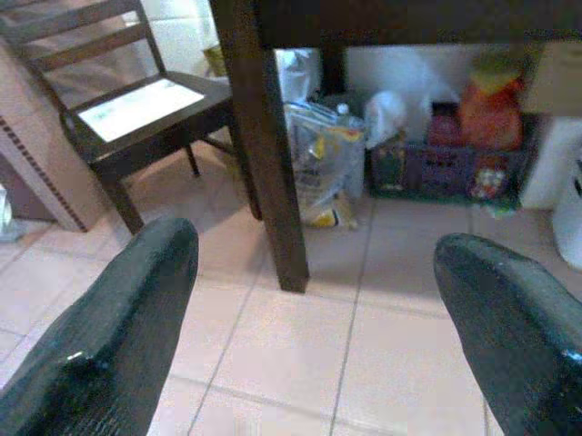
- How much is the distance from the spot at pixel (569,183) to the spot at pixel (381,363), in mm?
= 631
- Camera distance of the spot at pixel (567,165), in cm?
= 91.8
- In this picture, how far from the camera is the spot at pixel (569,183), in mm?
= 893
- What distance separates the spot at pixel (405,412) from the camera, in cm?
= 72.0
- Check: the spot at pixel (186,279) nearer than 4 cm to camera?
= No.
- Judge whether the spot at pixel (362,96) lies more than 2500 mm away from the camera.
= No.
